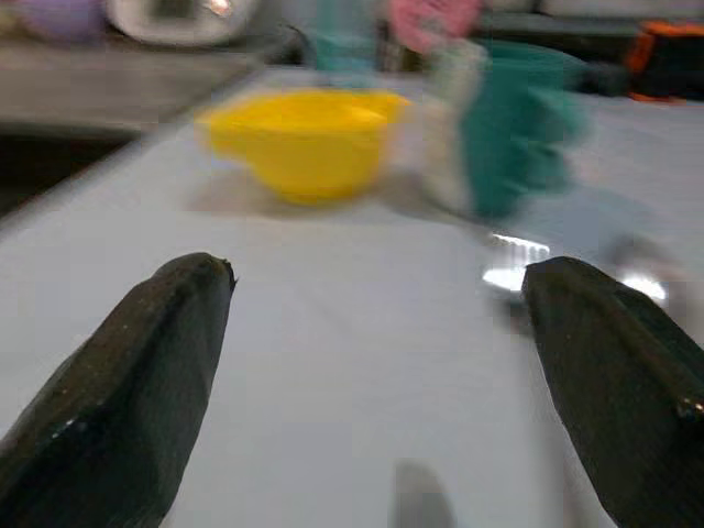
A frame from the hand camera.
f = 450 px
How far into the scene is the surface at (589,353), counting from the camera?
approx. 0.075 m
How far away does the surface at (122,160) sit from the point where this was shot?
approx. 0.345 m
Tell me the distance from the camera to the surface at (395,482).
approx. 0.128 m
